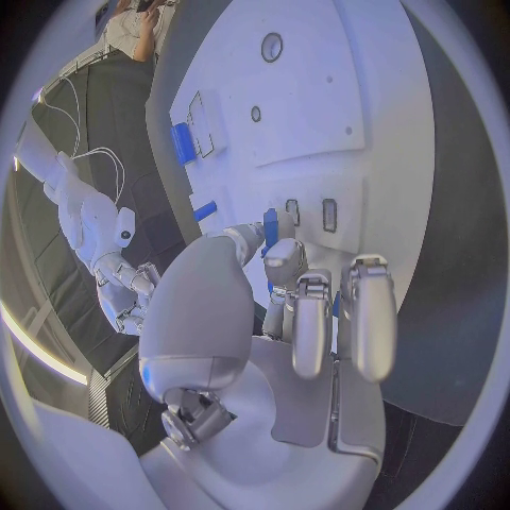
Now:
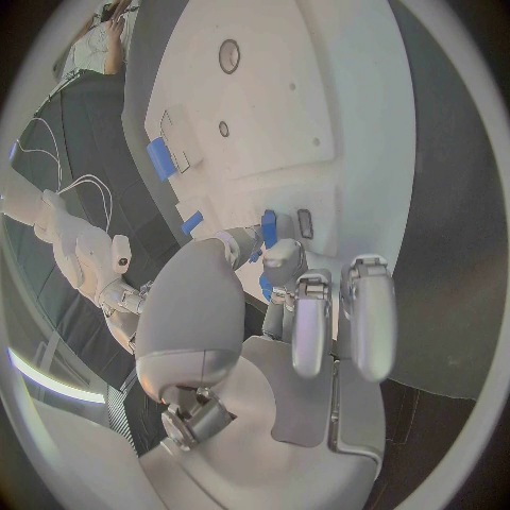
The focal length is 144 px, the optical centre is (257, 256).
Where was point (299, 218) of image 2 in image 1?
[323, 208]
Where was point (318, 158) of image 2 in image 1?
[348, 147]
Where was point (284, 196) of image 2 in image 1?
[310, 184]
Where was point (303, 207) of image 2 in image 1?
[329, 197]
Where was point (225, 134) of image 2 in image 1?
[257, 119]
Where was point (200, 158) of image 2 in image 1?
[225, 144]
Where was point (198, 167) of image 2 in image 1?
[220, 154]
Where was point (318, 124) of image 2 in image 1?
[351, 115]
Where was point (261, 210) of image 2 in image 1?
[283, 200]
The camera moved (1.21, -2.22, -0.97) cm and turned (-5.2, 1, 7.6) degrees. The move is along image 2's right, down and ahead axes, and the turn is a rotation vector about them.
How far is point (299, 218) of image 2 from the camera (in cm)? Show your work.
Match in image 1: (323, 208)
Lens distortion: too large to triangulate
Depth by eye ≈ 11.6 cm
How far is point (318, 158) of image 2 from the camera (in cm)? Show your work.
Match in image 1: (348, 147)
Lens distortion: too large to triangulate
Depth by eye ≈ 7.8 cm
